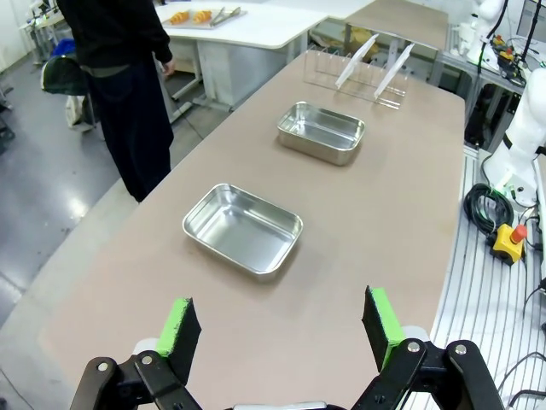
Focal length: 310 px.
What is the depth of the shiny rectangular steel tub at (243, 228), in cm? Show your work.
True size ≈ 18.0 cm
Edges: (199, 201), (287, 253)
Size in pixels = √((287 − 199)² + (253 − 201)²) = 102 px
Distance = focal length × true size / size in pixels = 310 × 18.0 / 102 = 54.7 cm
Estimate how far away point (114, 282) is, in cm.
49.6
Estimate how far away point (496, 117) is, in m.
1.933
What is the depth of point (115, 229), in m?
1.654
